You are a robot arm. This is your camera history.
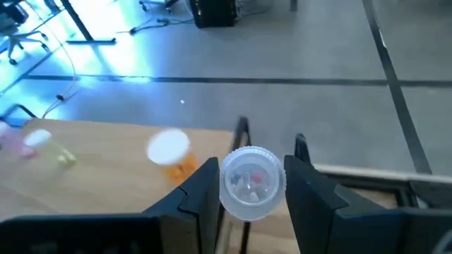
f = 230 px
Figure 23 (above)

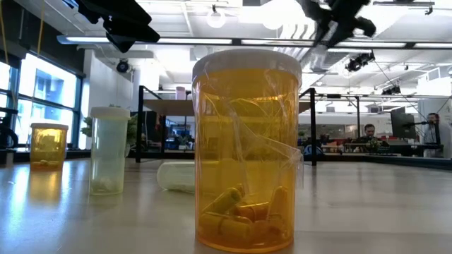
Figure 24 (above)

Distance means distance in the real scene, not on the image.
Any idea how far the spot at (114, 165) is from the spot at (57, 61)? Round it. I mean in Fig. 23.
approx. 3.12 meters
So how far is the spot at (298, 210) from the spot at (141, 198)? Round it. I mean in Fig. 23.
approx. 0.25 meters
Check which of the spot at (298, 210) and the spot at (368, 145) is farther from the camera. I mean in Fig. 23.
the spot at (368, 145)
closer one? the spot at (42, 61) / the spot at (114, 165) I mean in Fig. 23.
the spot at (114, 165)
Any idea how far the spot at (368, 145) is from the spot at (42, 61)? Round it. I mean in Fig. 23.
approx. 3.51 meters
